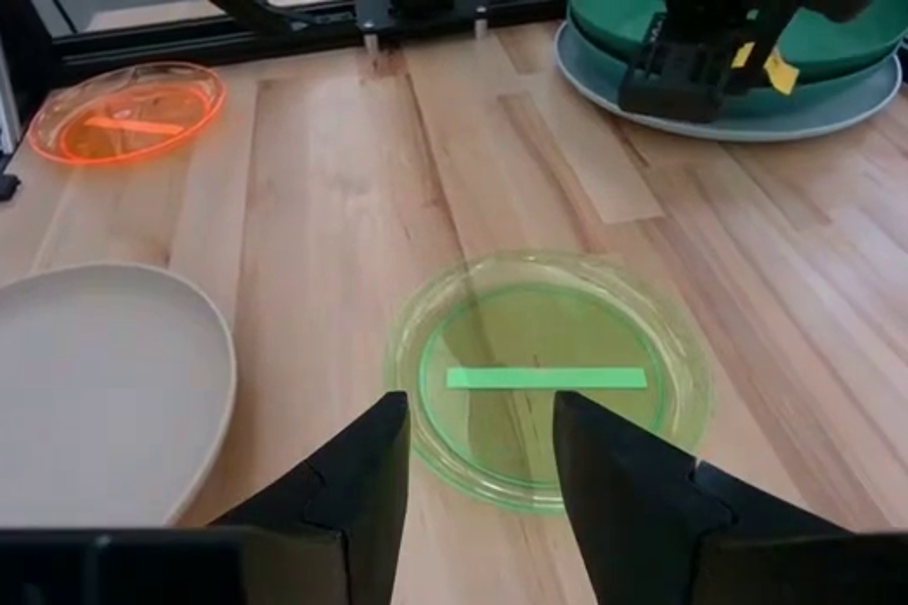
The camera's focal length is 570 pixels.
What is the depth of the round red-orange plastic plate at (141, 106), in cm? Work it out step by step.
Physical span: about 15.9 cm
Opposite edges: (29, 142), (224, 86)
Span in pixels = sqrt((224 - 29)^2 + (142 - 86)^2) = 203 px
Depth = focal length * physical span / span in pixels = 570 * 15.9 / 203 = 44.6 cm
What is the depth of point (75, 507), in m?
0.24
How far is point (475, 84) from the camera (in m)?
0.47
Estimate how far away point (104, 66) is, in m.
0.52
